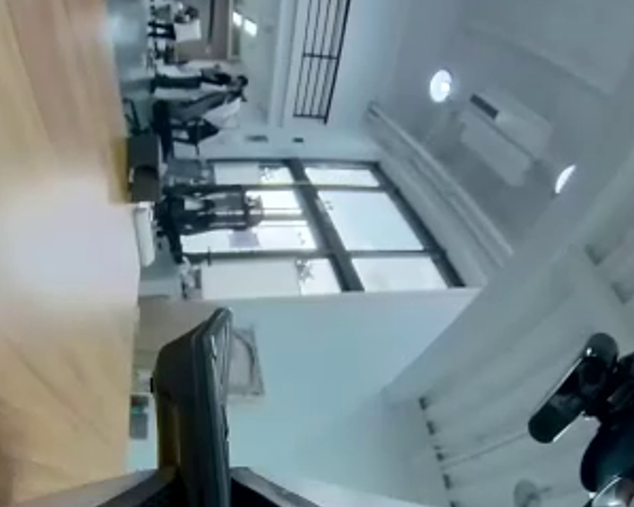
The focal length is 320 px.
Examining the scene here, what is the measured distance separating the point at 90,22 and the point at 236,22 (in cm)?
751.4

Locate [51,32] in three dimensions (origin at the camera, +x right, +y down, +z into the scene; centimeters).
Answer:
(-27.8, -28.3, 26.4)

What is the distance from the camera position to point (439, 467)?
8.236ft

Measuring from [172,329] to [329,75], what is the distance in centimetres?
583.8

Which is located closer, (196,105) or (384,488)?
(384,488)

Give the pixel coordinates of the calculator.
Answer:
(196, 452)

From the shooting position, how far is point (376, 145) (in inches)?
271.81

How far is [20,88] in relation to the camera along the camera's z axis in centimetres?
20.2

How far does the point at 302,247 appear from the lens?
458.5 centimetres

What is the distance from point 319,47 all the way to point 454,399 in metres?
6.026

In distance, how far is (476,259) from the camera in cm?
474.7

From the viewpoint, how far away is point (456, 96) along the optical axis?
220.90 inches

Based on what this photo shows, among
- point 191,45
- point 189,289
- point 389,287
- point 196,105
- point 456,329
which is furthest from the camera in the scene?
point 191,45

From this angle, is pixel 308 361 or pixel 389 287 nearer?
pixel 308 361

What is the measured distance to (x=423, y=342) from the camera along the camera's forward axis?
11.471ft

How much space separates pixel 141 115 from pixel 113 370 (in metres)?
3.002

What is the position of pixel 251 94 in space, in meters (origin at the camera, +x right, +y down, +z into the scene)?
(-1.231, -3.482, 6.762)

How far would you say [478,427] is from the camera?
2.244 m
